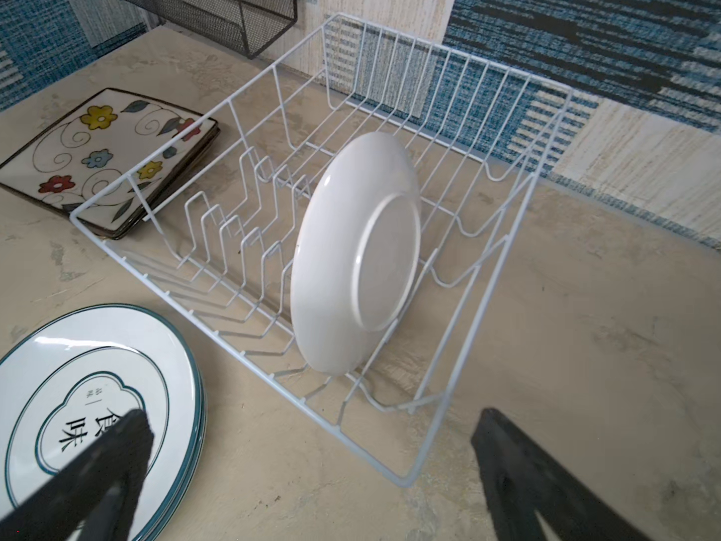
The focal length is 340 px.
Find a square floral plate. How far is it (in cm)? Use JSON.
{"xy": [101, 138], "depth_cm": 47.6}
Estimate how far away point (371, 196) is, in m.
0.243
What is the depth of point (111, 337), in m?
0.333
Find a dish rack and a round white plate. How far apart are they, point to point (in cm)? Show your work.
Dish rack: at (476, 115), depth ≈ 50.7 cm
Round white plate: at (360, 234), depth ≈ 23.8 cm
Difference in the image plane ≈ 27.4 cm
Depth difference = 50.7 - 23.8 = 26.9 cm
Distance = √(difference in the image plane² + depth difference²) = √(27.4² + 26.9²) = 38.4 cm
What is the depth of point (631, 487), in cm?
28.6
